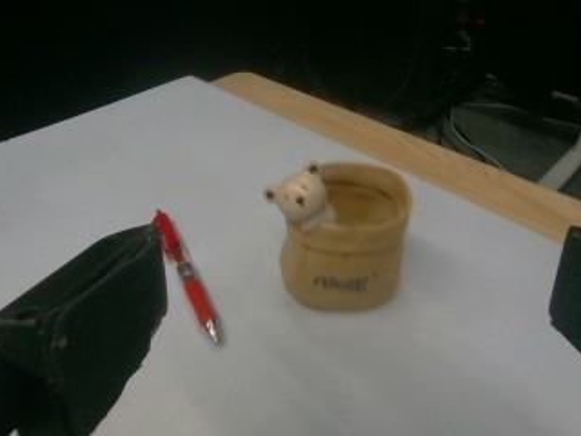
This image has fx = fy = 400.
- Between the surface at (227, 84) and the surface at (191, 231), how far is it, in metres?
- 0.353 metres
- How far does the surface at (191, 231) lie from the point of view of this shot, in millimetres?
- 337 millimetres
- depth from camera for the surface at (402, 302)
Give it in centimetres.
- 26.7 centimetres
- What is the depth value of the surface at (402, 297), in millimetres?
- 270 millimetres
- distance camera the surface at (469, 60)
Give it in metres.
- 1.658 metres
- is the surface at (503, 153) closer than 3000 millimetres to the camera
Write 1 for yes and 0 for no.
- 1
